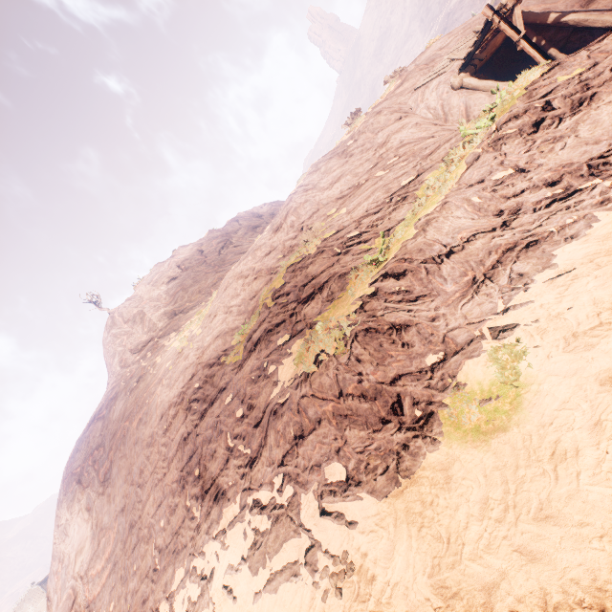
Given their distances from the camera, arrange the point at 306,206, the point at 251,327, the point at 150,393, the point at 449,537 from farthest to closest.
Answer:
the point at 150,393 → the point at 306,206 → the point at 251,327 → the point at 449,537

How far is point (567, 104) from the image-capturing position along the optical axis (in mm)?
6086

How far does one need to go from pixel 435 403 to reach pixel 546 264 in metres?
2.81

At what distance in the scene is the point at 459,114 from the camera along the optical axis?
12375 millimetres

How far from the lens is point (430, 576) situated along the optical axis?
3.38m

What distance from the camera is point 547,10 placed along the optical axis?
44.1 feet

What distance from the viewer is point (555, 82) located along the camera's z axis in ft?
21.5

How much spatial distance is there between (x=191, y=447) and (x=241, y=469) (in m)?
4.35

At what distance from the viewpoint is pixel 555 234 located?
16.6 feet

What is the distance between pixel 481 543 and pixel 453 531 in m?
0.41

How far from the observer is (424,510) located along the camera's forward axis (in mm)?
4008

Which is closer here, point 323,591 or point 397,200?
point 323,591

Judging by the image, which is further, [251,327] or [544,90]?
[251,327]

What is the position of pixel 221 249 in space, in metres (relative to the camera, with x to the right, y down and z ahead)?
(-10.22, -6.87, 36.97)

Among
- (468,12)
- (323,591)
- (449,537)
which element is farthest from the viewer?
(468,12)

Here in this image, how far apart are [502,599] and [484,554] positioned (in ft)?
1.26

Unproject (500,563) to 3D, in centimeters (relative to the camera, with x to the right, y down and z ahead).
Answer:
(181, 240, 285)

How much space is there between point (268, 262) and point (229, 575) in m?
11.3

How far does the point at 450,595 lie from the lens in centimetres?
306

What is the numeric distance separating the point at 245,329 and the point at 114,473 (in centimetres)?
1412

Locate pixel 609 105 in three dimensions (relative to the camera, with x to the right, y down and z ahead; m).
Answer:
(5.48, -3.61, 5.52)

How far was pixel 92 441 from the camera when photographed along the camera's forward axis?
2314 centimetres

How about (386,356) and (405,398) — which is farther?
(386,356)
